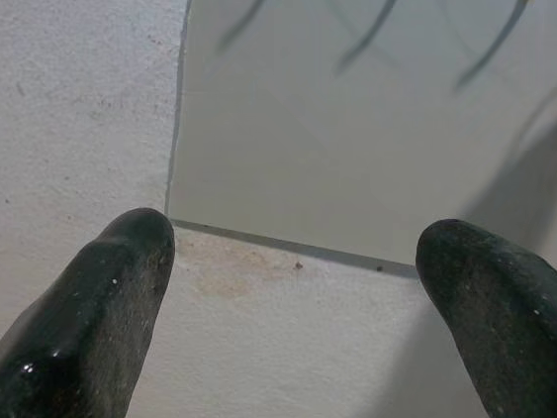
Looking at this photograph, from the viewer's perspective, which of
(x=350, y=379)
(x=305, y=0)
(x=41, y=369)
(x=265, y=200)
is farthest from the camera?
(x=350, y=379)

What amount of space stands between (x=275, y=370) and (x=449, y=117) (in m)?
0.215

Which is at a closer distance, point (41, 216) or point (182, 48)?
point (182, 48)

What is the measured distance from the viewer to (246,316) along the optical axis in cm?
29.0

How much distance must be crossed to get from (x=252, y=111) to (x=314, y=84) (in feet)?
0.122

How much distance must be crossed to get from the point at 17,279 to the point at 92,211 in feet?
0.290

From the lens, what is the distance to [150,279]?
0.085 meters

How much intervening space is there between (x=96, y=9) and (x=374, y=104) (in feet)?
0.524

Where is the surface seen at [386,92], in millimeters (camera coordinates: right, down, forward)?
(59, -63, 219)

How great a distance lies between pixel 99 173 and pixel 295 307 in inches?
6.19

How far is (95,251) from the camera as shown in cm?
7.3

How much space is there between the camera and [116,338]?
67 millimetres

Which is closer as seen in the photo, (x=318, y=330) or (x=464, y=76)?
(x=464, y=76)

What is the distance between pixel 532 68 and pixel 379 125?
0.081 metres

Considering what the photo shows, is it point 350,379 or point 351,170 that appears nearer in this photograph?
point 351,170

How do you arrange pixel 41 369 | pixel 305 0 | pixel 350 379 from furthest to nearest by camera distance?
pixel 350 379 → pixel 305 0 → pixel 41 369

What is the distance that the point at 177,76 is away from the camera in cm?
22.5

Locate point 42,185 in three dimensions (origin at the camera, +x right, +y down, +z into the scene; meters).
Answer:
(-0.153, -0.015, 0.258)

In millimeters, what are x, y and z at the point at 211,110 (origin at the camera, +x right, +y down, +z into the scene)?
(-38, -56, 231)

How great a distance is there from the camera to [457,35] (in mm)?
206

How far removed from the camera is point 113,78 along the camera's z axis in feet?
0.748

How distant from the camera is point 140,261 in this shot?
0.252 feet

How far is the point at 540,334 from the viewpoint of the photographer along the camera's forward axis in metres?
0.063
